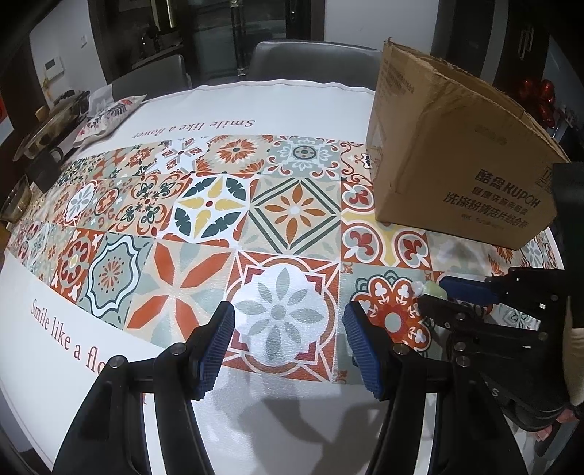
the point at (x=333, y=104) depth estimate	36 cm
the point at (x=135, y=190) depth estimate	24 cm
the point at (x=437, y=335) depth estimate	15 cm
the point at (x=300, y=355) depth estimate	15 cm
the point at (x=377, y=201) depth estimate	20 cm
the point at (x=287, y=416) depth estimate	12 cm
